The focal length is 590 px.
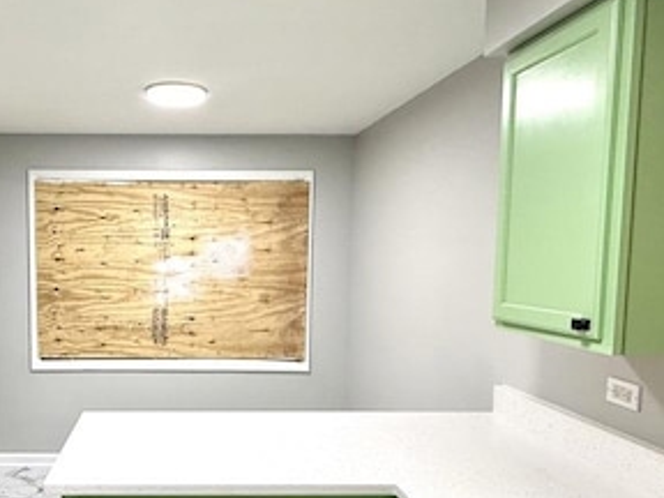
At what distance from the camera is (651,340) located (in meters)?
1.54

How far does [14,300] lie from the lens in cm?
372

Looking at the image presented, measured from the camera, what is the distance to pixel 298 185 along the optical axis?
4317mm

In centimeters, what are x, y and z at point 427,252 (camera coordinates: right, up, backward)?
(43, -3, -325)

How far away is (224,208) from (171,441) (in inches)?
98.6

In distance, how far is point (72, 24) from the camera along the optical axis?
2016 mm

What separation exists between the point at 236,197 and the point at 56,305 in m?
1.49

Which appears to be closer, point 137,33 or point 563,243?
point 563,243

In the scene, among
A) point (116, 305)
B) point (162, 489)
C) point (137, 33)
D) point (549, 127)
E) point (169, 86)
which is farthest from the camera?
point (116, 305)

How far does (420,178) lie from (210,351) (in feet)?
6.10

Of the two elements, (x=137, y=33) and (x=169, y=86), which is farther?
(x=169, y=86)

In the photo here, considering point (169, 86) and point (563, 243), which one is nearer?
point (563, 243)

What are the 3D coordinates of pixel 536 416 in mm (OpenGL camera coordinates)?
(651, -584, -2226)

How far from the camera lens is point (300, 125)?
3.99 metres

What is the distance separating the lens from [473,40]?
259 cm

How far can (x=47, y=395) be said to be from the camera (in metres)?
3.78

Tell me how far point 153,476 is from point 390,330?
7.51 feet

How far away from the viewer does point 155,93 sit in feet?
9.20

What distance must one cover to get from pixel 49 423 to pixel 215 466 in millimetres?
2773

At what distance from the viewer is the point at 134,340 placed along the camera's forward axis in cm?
399

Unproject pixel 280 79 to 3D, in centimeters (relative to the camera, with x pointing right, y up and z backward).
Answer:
(-28, 79, -290)

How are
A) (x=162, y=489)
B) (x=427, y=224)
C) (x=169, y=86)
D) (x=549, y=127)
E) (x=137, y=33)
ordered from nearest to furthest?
(x=162, y=489) < (x=549, y=127) < (x=137, y=33) < (x=169, y=86) < (x=427, y=224)

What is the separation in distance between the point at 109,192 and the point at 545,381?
2.93 meters
